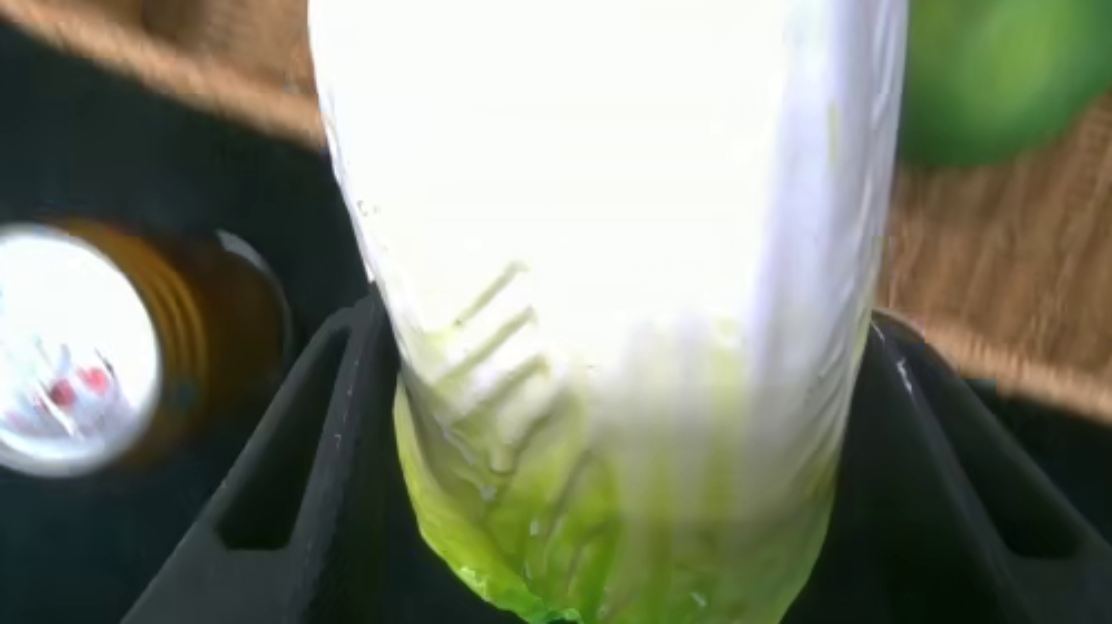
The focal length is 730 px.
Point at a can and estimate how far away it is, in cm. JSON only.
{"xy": [105, 333], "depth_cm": 17.7}
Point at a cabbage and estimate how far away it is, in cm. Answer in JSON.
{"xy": [609, 110], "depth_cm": 8.0}
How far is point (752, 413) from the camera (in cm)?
9.1
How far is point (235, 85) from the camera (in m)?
0.188
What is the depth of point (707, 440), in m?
0.093
